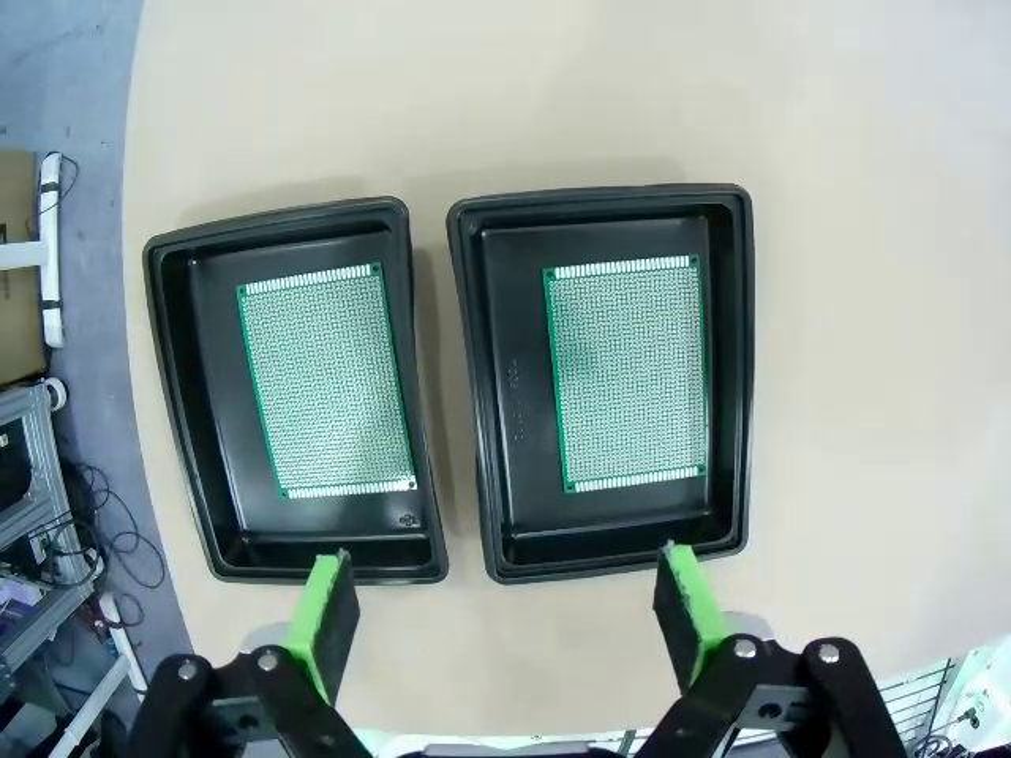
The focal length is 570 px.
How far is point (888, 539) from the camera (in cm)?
31.9
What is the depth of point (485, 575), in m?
0.317
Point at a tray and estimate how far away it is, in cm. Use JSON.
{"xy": [542, 532], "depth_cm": 30.6}
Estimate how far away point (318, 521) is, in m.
0.304
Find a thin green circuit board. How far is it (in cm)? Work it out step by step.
Location: (626, 332)
Edges: (554, 381), (705, 366)
Size in the image = sqrt((705 - 554)^2 + (381 - 366)^2) = 152 px
Physical size ≈ 7.9 cm
Depth = focal length * physical size / size in the image = 570 * 7.9 / 152 = 29.6 cm
